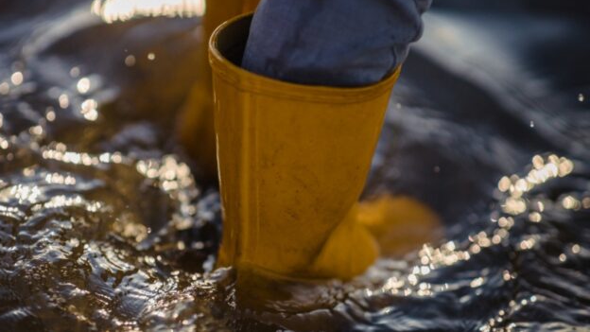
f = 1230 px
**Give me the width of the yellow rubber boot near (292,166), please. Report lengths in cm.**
About 12.5 cm.

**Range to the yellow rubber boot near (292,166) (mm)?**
About 941 mm.

